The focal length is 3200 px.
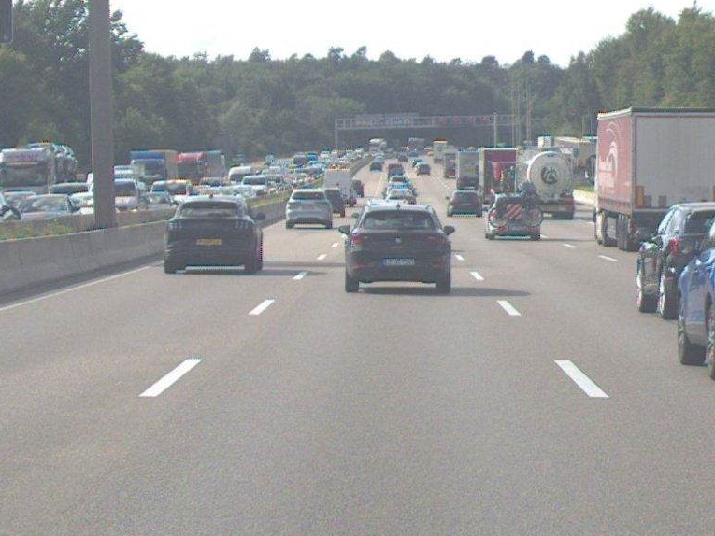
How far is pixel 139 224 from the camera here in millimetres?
72010

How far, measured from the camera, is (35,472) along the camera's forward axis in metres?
17.7

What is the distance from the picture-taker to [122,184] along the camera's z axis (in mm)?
78750

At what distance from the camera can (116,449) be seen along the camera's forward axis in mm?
19280

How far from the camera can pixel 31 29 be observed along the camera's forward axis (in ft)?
262

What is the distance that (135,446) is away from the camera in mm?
19420

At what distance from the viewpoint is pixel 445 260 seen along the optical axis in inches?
1977

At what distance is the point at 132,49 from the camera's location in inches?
3102
